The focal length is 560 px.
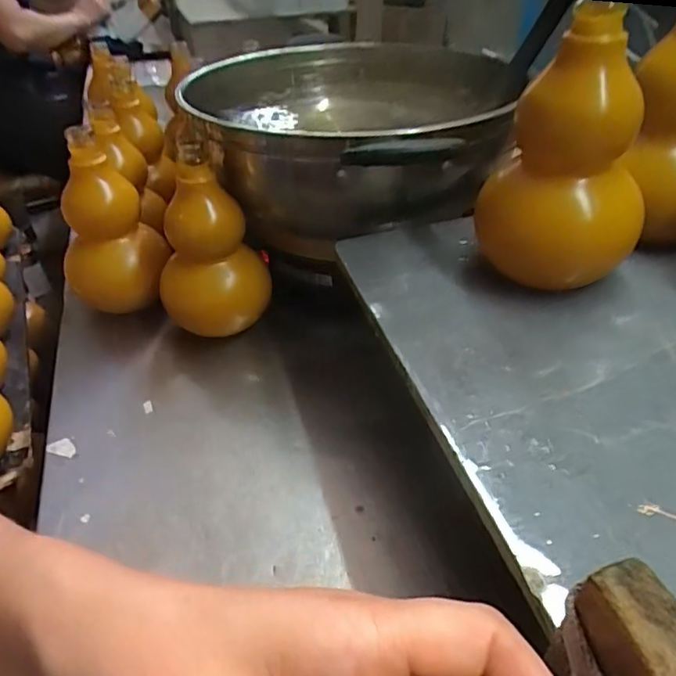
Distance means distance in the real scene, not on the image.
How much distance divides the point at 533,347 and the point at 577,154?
11.3 cm

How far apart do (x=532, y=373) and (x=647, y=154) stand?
0.566 ft

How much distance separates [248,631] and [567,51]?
312 millimetres

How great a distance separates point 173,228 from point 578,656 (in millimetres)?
420

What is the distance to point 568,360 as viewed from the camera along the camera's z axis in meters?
0.328

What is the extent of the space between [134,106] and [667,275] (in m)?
0.484

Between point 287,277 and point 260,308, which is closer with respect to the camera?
point 260,308

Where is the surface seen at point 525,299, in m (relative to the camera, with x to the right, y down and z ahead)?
(0.124, -0.026, 0.374)

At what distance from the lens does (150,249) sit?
539 mm

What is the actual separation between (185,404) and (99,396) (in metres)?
0.078

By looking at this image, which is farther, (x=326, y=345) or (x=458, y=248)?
(x=326, y=345)

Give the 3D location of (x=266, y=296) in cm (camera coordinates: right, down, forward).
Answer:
(-6.4, -3.8, 50.7)

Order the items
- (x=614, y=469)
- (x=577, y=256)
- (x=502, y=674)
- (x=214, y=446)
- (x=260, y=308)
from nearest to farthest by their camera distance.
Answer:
1. (x=502, y=674)
2. (x=614, y=469)
3. (x=577, y=256)
4. (x=214, y=446)
5. (x=260, y=308)

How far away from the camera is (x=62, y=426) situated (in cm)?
46.4

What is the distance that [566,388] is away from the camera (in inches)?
12.24

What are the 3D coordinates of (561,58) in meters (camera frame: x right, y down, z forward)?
(0.120, -0.150, 0.302)

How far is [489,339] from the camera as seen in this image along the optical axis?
350 mm

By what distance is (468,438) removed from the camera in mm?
291

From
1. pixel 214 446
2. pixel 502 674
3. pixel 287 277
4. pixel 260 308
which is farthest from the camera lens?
pixel 287 277

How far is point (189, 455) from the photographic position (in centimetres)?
43.4

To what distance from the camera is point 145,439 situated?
1.478ft

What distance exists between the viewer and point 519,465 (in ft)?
0.902

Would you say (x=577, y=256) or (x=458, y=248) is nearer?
(x=577, y=256)
